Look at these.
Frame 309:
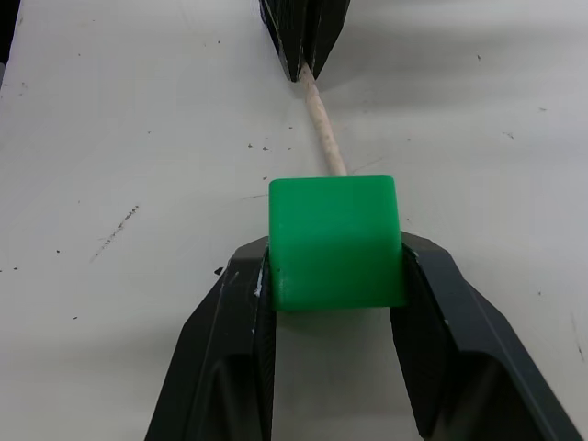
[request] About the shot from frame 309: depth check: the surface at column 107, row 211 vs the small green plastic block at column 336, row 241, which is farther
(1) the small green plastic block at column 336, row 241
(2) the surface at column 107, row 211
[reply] (2) the surface at column 107, row 211
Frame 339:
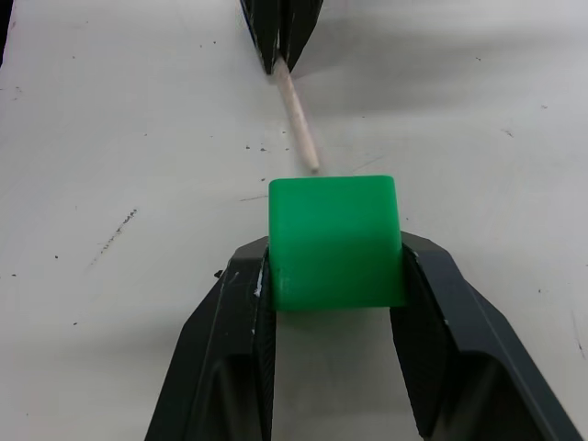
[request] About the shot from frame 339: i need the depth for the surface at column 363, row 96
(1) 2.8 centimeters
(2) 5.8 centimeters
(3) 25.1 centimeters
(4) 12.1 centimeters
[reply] (4) 12.1 centimeters
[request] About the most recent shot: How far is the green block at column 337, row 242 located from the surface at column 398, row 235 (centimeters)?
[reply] 1.4 centimeters
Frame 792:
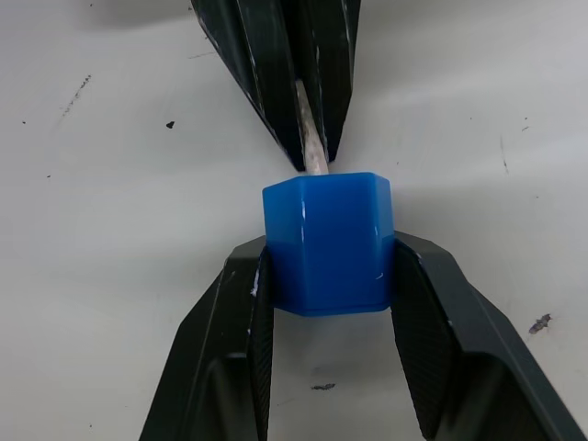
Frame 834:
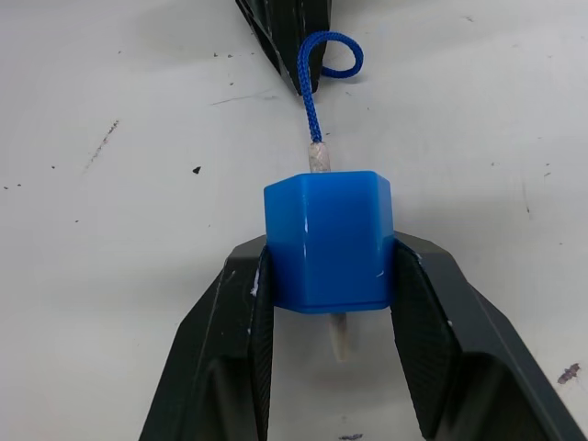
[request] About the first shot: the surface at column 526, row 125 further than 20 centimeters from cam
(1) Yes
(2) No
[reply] (2) No
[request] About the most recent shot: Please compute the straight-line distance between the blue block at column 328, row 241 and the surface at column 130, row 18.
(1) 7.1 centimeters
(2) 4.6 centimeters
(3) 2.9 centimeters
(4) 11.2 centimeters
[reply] (4) 11.2 centimeters
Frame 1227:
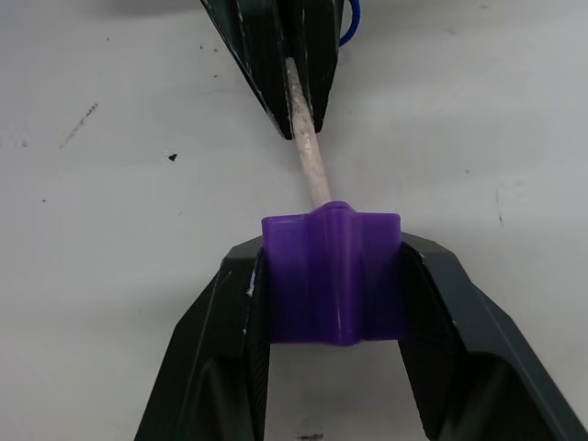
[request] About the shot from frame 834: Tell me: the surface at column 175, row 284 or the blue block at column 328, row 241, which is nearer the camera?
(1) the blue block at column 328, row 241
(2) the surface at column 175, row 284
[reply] (1) the blue block at column 328, row 241
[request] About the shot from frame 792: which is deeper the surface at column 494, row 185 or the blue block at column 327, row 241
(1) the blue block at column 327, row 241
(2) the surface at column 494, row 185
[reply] (2) the surface at column 494, row 185
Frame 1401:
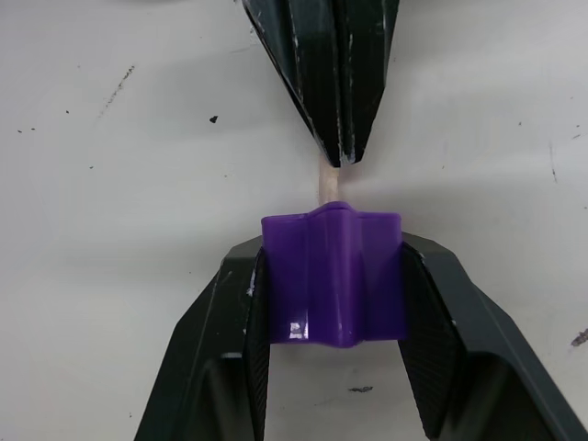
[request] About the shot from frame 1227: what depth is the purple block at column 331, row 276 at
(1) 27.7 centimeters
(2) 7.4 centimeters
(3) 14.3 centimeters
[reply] (2) 7.4 centimeters
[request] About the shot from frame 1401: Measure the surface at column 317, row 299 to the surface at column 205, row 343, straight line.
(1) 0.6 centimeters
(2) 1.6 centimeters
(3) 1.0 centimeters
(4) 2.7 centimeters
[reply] (4) 2.7 centimeters
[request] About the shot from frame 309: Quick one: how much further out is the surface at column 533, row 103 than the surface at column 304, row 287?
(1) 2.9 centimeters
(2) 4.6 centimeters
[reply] (2) 4.6 centimeters
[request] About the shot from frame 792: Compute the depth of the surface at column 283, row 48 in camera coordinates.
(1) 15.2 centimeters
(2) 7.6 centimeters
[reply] (2) 7.6 centimeters
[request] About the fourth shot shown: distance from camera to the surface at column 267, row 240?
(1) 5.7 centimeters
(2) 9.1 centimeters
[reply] (2) 9.1 centimeters
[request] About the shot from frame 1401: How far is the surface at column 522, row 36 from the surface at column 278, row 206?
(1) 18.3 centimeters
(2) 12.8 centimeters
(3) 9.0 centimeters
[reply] (3) 9.0 centimeters
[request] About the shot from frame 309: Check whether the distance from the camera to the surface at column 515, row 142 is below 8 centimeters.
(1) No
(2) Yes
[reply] (1) No
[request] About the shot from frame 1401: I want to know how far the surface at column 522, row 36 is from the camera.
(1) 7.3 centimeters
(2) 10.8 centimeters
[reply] (2) 10.8 centimeters
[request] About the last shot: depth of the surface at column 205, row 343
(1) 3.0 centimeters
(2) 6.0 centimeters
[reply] (2) 6.0 centimeters
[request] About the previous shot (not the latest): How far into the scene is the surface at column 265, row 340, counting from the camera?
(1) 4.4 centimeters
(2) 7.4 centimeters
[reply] (2) 7.4 centimeters
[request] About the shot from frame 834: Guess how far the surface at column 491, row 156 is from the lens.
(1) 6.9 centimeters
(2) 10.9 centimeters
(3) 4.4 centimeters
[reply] (2) 10.9 centimeters
